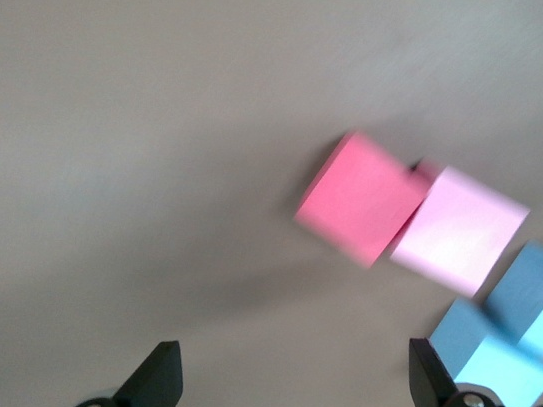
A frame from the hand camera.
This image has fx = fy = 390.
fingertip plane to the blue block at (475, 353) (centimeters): 9.5
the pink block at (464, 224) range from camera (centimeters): 24.3
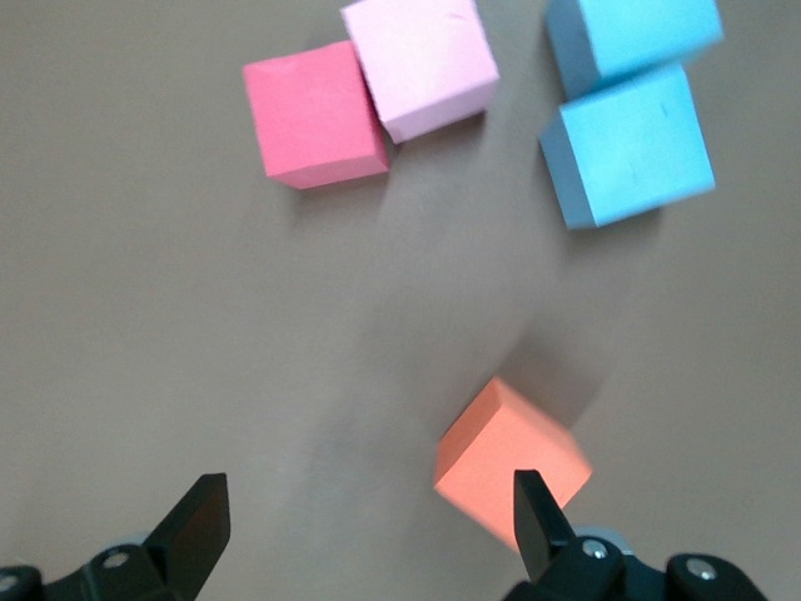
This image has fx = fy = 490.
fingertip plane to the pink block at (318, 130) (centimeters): 10.4
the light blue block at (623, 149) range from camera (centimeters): 23.8
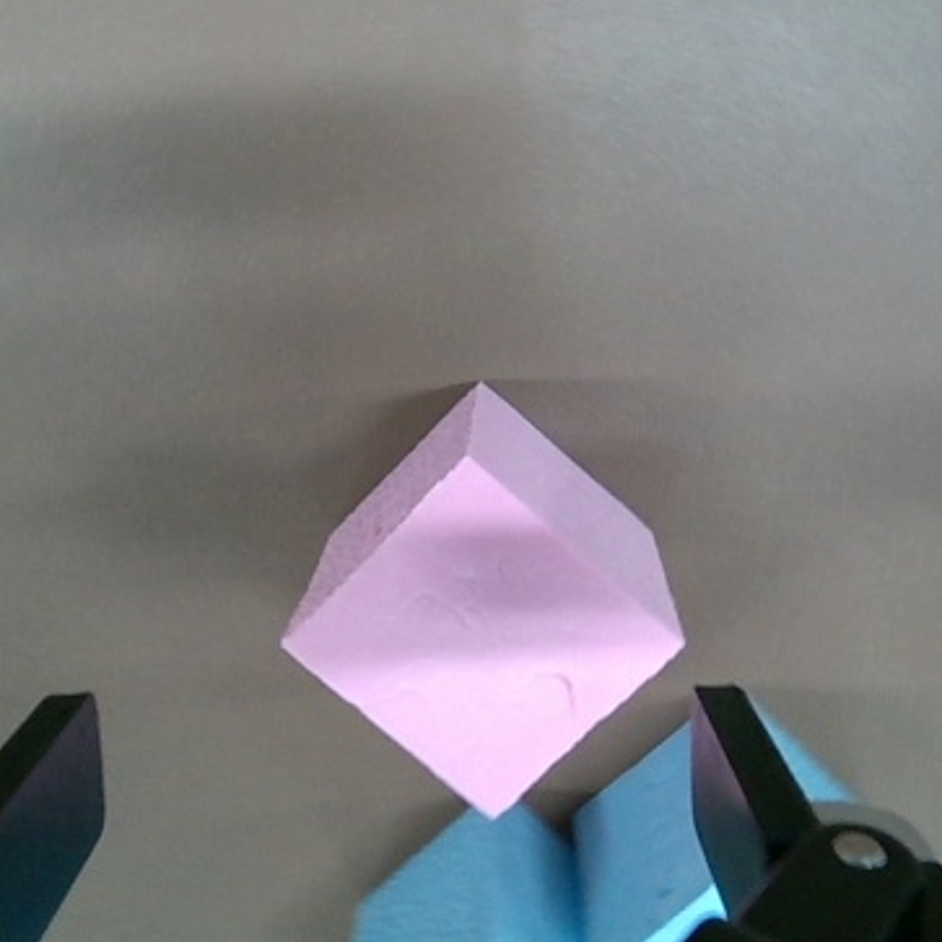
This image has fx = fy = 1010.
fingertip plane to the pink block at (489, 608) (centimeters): 4.7
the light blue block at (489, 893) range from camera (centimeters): 25.0
